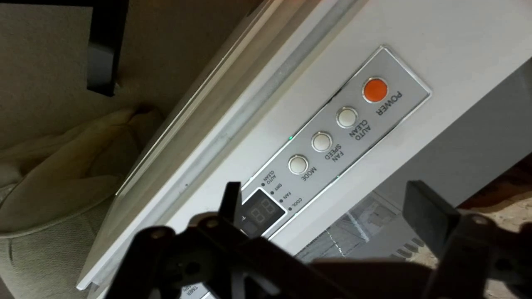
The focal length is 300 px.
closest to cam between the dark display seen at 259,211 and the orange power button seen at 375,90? The orange power button is in front.
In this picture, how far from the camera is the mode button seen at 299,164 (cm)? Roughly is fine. Roughly 23 centimeters from the viewpoint.
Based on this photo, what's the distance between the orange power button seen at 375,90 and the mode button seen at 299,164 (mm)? Roughly 77 millimeters in a straight line.
